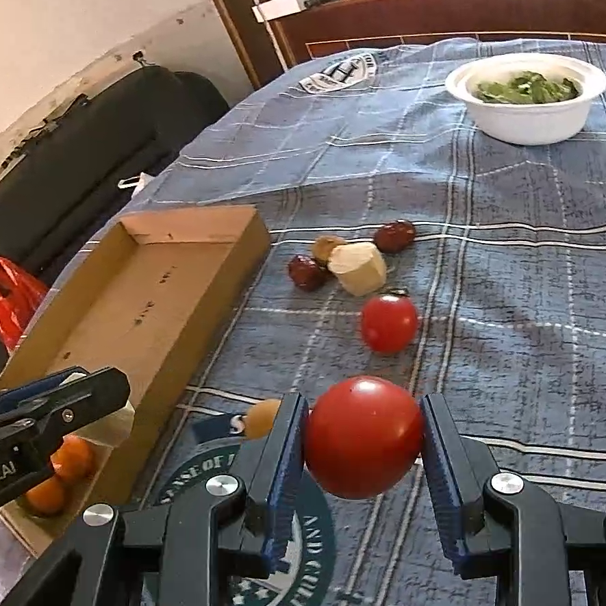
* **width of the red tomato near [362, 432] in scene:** 0.030m.
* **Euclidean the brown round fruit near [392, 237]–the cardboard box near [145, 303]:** 0.226m.
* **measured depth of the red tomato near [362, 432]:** 0.101m.
